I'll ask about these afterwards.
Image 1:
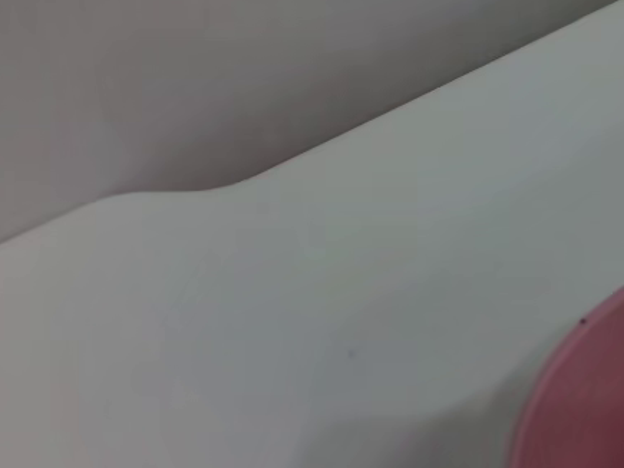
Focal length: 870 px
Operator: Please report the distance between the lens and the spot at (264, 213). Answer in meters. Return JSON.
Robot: {"answer_m": 0.321}
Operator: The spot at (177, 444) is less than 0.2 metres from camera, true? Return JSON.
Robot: {"answer": false}
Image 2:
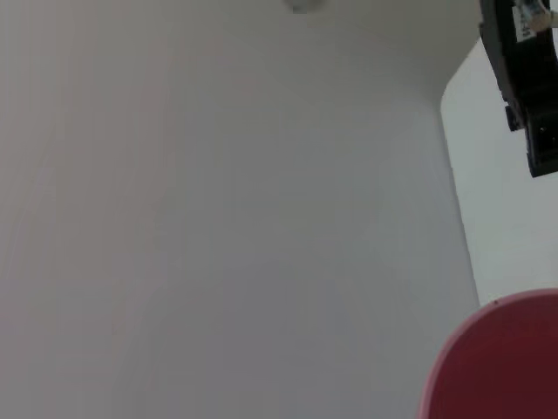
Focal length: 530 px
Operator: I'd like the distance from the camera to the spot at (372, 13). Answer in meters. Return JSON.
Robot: {"answer_m": 0.792}
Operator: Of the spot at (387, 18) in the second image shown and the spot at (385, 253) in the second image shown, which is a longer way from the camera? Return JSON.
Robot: {"answer": "spot at (387, 18) in the second image shown"}
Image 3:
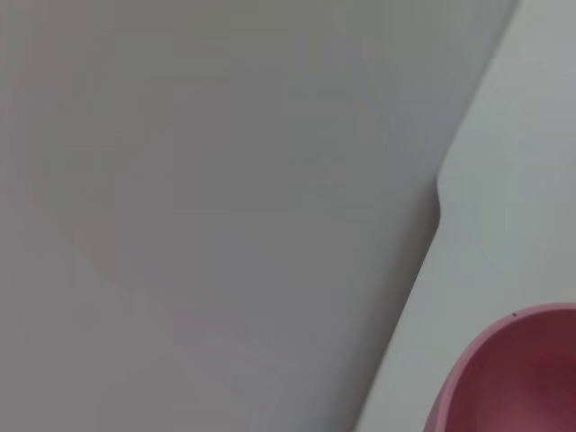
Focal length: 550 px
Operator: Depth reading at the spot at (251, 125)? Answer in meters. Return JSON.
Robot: {"answer_m": 0.366}
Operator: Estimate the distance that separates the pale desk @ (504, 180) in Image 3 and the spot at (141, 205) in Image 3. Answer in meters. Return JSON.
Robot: {"answer_m": 0.290}
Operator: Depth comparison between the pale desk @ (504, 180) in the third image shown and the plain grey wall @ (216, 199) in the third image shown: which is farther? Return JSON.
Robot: {"answer": "pale desk"}
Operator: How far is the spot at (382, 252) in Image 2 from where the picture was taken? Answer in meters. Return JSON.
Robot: {"answer_m": 0.562}
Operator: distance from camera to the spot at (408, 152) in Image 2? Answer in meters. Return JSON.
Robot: {"answer_m": 0.667}
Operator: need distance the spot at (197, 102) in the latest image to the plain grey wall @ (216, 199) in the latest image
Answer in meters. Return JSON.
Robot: {"answer_m": 0.062}
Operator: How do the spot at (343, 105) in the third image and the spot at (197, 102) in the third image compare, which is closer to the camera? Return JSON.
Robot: {"answer": "spot at (197, 102) in the third image"}
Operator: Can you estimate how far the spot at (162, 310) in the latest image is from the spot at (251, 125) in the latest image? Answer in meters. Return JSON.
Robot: {"answer_m": 0.133}
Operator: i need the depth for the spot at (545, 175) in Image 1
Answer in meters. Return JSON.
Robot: {"answer_m": 0.308}
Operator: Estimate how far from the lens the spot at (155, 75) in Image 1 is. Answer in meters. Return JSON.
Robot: {"answer_m": 0.318}
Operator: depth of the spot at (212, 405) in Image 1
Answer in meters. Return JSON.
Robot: {"answer_m": 0.280}
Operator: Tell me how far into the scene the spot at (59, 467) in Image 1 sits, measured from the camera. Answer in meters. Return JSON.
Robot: {"answer_m": 0.277}
